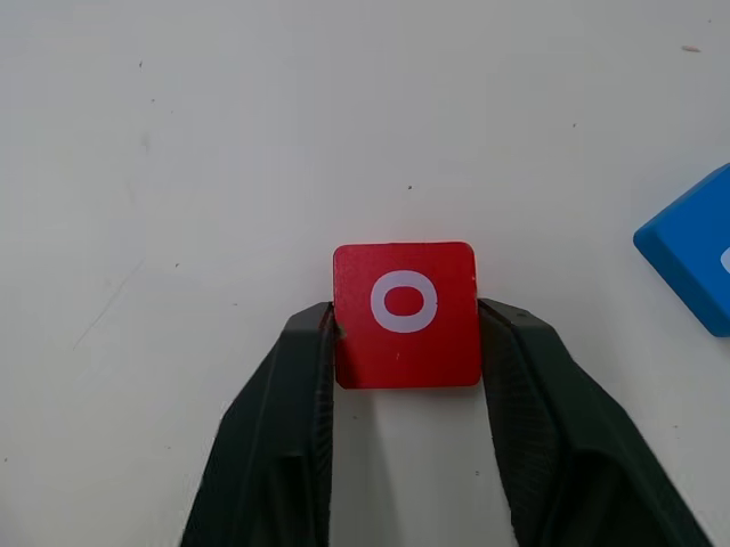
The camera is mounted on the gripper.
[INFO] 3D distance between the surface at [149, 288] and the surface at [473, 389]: 0.082 metres
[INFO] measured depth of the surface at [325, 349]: 0.080 metres
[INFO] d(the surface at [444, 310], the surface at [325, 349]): 0.027 metres
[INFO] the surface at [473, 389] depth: 0.104 metres
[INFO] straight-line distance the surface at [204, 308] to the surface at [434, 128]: 0.074 metres
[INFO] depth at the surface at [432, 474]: 0.098 metres
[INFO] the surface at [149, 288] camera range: 0.111 metres
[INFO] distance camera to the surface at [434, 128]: 0.118 metres
